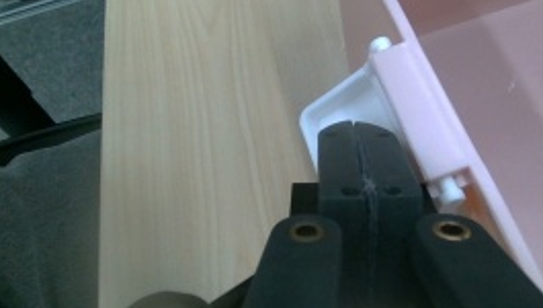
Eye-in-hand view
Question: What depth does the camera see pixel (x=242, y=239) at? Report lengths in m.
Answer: 0.223

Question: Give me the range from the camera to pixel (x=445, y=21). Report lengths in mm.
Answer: 236

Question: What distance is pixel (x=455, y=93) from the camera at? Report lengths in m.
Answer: 0.224

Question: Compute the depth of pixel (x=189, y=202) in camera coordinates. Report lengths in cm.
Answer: 23.8

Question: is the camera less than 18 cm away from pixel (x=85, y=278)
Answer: no

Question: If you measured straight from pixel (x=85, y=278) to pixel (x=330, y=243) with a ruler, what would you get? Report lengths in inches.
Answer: 10.8

